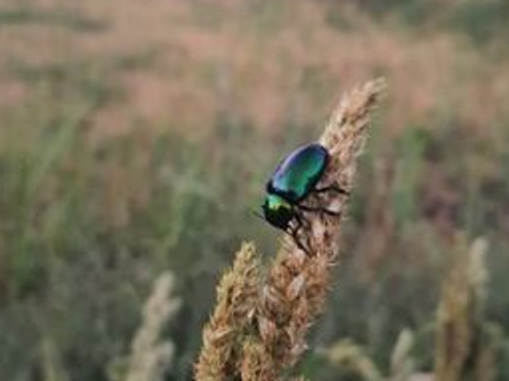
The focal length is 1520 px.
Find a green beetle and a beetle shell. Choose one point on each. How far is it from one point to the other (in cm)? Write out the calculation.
Green beetle: pixel (298, 190), depth ≈ 16.3 cm
Beetle shell: pixel (300, 172), depth ≈ 16.4 cm
Difference across the image ≈ 0.2 cm
Depth difference = 16.4 - 16.3 = 0.1 cm
Total distance = √(difference across the image² + depth difference²) = √(0.2² + 0.1²) = 0.2 cm
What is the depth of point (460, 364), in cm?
27.8
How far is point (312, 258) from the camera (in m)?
0.158
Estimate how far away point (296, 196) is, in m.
0.163
